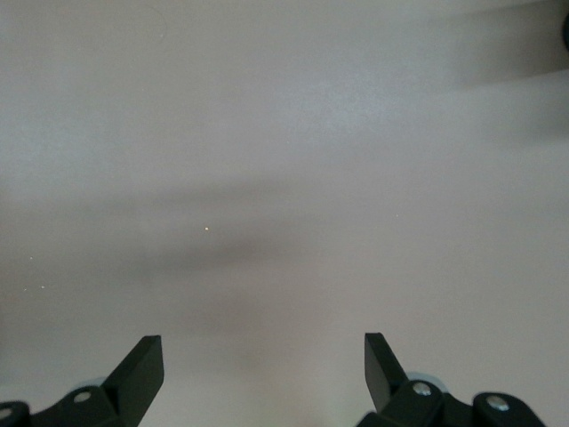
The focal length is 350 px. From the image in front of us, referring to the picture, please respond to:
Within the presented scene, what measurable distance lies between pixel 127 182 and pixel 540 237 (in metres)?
0.671

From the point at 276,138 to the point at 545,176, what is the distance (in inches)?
16.59

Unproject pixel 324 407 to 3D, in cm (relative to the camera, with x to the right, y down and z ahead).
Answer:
(6.9, 35.6, 63.1)

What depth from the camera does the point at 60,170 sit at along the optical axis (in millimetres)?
548

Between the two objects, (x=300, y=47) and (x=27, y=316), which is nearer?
(x=300, y=47)

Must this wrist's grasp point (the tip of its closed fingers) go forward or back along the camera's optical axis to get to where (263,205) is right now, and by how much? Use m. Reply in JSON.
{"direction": "forward", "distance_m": 0.388}

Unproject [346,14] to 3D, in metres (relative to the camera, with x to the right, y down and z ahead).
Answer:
(0.085, -0.287, 0.489)

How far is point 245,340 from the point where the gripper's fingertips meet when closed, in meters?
0.474

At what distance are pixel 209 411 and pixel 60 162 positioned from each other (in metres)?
0.511

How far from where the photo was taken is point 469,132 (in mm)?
518

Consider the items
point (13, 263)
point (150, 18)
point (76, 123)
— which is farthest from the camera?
point (13, 263)

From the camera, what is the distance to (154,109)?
0.525 metres

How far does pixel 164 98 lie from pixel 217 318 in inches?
14.59

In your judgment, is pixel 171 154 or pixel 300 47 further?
pixel 171 154

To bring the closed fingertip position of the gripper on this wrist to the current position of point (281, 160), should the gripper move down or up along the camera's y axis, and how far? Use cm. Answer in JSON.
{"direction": "up", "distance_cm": 14.4}

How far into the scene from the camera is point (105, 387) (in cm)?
11.4

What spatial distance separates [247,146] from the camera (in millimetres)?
533

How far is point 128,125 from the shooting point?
531 millimetres

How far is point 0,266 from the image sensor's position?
0.587 meters

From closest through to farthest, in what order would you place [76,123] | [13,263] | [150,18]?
[150,18] < [76,123] < [13,263]

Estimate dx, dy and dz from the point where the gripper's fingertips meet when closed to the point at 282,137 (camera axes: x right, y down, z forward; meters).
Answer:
(0.004, -0.179, 0.365)

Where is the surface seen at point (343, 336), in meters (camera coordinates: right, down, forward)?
(0.099, 0.212, 0.598)

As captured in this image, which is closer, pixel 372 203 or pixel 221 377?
pixel 372 203

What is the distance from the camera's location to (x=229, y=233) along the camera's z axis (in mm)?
564

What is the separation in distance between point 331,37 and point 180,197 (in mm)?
333

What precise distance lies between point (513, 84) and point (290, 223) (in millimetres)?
391

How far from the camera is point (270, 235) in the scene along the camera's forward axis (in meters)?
0.562
